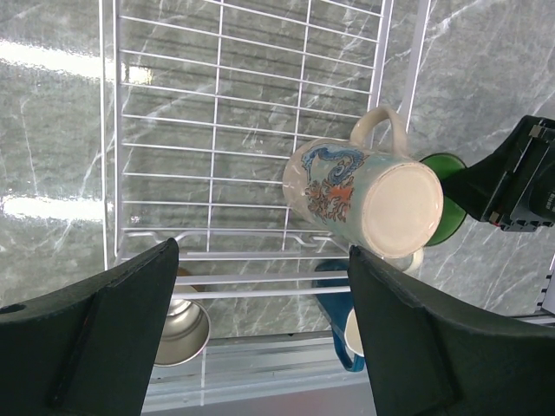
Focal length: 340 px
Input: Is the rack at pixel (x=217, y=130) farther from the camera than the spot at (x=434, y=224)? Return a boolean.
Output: True
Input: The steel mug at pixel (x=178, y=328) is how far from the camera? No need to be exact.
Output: 38 cm.
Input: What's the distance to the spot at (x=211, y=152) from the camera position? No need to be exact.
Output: 38 cm.
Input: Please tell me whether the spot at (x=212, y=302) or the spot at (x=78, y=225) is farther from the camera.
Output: The spot at (x=212, y=302).
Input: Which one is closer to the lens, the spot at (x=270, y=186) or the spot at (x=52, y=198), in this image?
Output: The spot at (x=52, y=198).
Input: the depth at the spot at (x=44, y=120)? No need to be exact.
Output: 32 cm.
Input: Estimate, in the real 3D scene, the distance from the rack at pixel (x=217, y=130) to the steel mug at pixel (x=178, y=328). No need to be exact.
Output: 23 cm.
